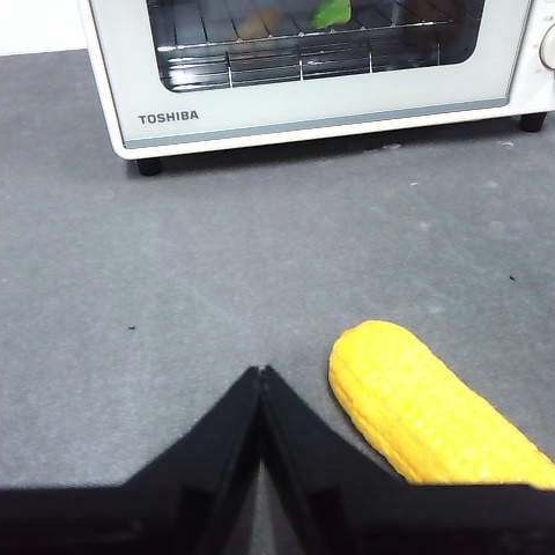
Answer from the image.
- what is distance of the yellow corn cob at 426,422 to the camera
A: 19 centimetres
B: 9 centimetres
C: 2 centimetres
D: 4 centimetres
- A: 19 centimetres
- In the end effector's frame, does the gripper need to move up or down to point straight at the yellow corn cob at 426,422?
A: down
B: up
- A: down
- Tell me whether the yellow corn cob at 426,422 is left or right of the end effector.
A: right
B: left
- A: right
